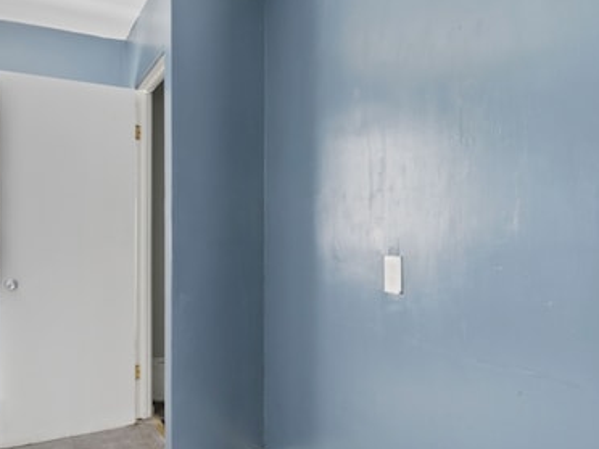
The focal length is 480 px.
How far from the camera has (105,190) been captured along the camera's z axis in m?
2.74

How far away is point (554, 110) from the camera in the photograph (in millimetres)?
1237

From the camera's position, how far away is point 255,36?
2397 mm

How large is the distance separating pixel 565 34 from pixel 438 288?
0.73m

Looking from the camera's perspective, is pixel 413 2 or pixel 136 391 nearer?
pixel 413 2

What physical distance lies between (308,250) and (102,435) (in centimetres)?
171

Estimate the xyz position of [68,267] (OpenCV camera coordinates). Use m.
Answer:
(-1.35, 0.25, 2.61)

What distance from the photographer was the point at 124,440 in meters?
2.59

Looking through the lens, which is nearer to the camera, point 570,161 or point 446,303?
point 570,161

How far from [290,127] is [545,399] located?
1447mm

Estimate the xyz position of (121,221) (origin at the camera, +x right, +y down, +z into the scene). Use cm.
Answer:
(-110, -2, 279)

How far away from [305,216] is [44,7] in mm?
2061

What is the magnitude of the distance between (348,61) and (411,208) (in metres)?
0.66

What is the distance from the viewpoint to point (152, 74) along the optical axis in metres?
2.63

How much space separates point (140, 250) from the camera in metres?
2.87

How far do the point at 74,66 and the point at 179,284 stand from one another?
185 cm

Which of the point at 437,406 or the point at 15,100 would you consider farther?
the point at 15,100

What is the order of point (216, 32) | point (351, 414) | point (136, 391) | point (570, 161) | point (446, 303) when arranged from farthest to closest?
point (136, 391) → point (216, 32) → point (351, 414) → point (446, 303) → point (570, 161)

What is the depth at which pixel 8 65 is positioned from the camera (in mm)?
2804

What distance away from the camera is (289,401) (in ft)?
7.28

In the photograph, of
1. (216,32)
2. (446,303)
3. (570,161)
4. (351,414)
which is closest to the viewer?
(570,161)

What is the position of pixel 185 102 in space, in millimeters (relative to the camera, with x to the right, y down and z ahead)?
(-548, -580, 2210)

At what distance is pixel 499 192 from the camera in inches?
53.1
